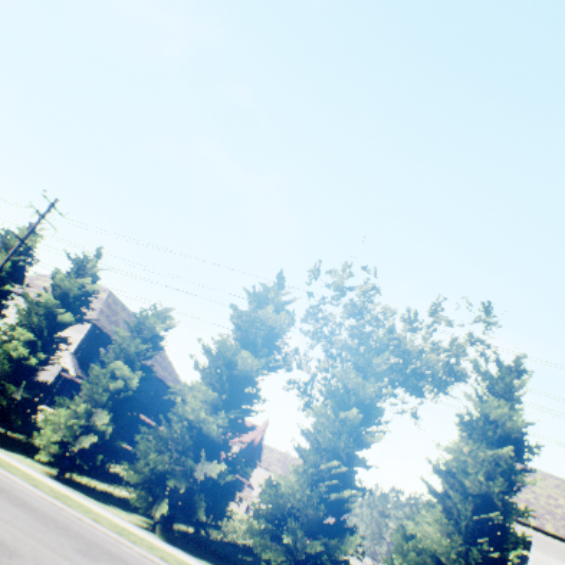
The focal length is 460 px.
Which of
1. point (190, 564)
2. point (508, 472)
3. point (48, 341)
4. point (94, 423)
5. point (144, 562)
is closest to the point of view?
point (144, 562)

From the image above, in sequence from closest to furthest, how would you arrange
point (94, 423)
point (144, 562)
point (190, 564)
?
point (144, 562)
point (190, 564)
point (94, 423)

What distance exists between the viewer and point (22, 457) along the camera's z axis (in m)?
21.3

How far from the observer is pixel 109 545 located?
12566mm

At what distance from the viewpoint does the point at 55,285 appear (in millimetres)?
25323

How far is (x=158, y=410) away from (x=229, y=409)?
81.7 feet

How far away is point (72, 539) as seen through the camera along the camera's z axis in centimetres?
1132

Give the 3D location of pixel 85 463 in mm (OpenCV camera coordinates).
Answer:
(-8298, 7771, 19570)

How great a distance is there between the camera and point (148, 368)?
22746mm

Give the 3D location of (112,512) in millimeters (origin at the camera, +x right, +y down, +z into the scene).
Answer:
(-6405, 8820, 17424)

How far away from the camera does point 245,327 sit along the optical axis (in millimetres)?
21071

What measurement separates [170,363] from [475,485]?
37.3m

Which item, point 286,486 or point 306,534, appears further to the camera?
point 286,486

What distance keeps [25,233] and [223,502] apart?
1967 centimetres

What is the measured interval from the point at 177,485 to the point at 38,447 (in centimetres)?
1186

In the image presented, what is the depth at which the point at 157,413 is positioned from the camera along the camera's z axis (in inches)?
1673

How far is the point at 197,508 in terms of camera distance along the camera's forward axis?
17334mm

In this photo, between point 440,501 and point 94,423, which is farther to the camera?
point 94,423

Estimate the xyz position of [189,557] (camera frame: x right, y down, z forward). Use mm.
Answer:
(-3208, 9588, 15716)

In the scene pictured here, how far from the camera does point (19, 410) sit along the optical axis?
22.2 m

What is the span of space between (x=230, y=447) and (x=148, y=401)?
74.6 feet

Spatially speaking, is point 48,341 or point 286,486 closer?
point 286,486

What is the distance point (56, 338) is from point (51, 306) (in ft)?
5.40
